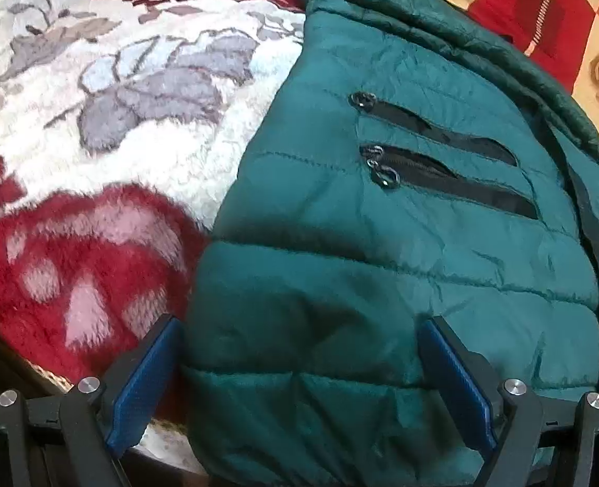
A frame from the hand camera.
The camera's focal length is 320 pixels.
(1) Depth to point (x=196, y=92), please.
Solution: ~15.9 cm
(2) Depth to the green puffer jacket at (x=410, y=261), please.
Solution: ~11.9 cm
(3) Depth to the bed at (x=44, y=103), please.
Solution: ~14.9 cm
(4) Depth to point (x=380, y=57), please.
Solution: ~19.3 cm
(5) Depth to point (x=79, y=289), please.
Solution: ~11.3 cm
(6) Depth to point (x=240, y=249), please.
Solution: ~11.1 cm
